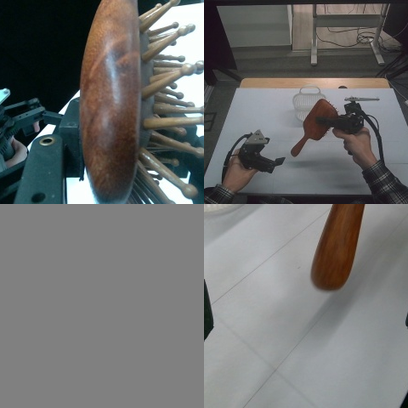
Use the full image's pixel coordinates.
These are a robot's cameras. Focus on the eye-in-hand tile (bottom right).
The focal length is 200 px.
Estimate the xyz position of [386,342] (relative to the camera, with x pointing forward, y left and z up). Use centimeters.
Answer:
(21.5, -8.4, -3.9)

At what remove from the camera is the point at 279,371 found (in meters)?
0.185

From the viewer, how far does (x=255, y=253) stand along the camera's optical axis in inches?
9.42

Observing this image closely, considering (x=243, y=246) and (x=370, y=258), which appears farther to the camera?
(x=370, y=258)

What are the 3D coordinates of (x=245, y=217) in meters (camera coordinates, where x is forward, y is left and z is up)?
(0.262, 0.081, 0.117)

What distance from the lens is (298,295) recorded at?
0.224 m

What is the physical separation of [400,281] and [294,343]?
15.7 centimetres

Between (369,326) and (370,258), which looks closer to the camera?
(369,326)

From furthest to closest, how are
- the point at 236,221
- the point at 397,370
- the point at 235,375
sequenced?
the point at 236,221 → the point at 397,370 → the point at 235,375

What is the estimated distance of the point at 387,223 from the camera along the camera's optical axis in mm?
300

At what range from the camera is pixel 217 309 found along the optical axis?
0.660ft

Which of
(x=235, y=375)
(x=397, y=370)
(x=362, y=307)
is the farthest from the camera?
(x=362, y=307)

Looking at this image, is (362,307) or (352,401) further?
(362,307)

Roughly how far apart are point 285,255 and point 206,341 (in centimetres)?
13.2

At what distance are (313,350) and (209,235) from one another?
18.5 centimetres

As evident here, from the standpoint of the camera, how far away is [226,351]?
185 millimetres

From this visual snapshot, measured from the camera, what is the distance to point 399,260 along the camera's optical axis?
0.271m

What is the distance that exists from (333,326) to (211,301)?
12.9cm

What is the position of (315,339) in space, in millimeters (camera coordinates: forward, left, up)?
(204, -9, -34)

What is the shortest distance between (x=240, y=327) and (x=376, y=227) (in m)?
0.233

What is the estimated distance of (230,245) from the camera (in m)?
0.239

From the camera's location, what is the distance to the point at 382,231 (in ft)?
0.956

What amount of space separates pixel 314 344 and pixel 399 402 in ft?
0.308
